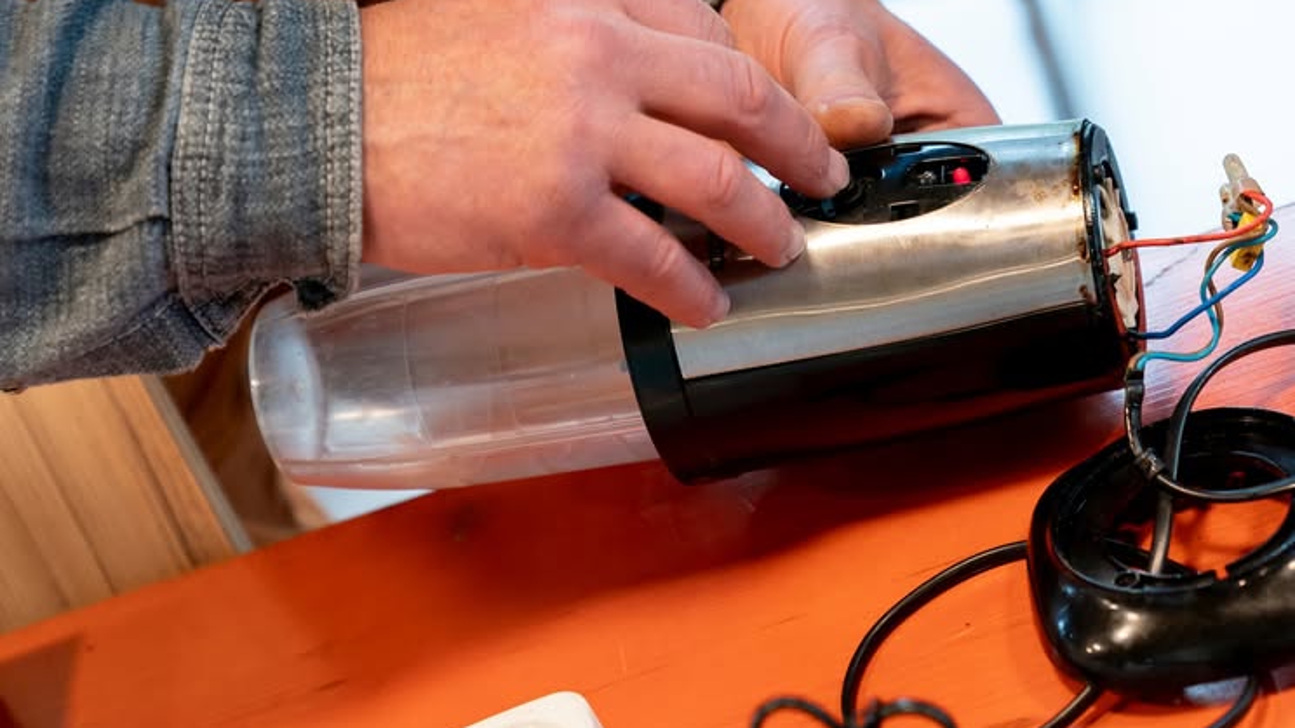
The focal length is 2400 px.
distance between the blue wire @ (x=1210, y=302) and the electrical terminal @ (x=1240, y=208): 3.2 cm
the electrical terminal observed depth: 72.2 cm
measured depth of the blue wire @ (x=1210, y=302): 70.9 cm
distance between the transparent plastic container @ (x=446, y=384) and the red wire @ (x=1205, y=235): 24.9 cm
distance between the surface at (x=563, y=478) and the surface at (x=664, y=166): 16.7 cm
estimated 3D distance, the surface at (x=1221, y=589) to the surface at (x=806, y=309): 15.4 cm
